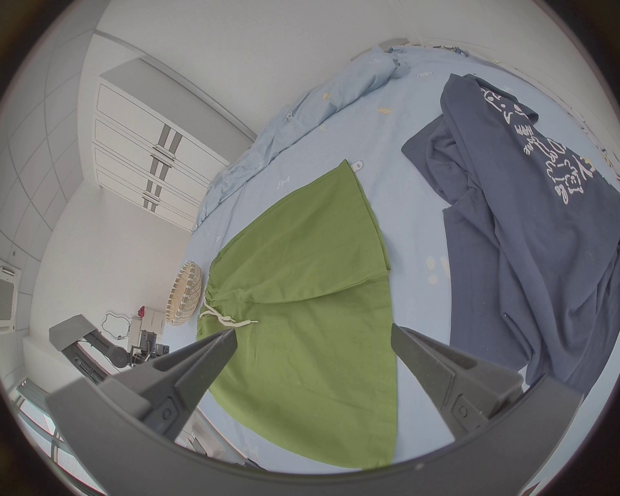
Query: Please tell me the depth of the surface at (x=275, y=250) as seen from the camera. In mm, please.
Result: It's 307 mm away.
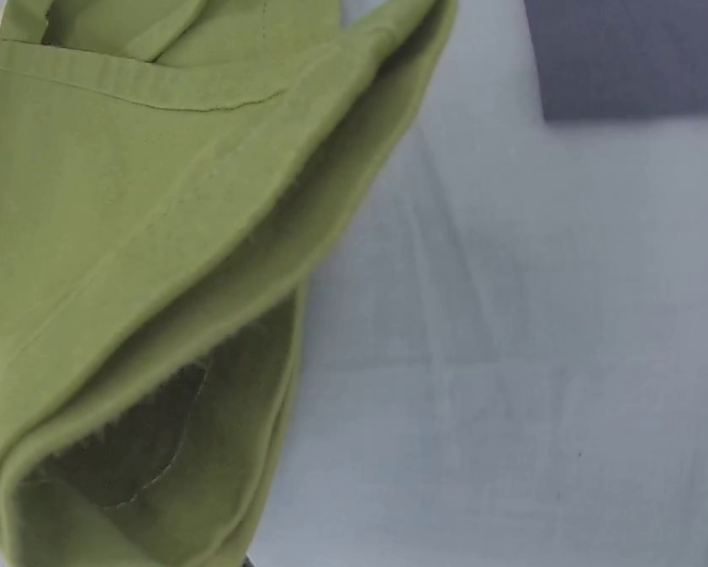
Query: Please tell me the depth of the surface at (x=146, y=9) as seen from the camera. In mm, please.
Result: It's 139 mm away.
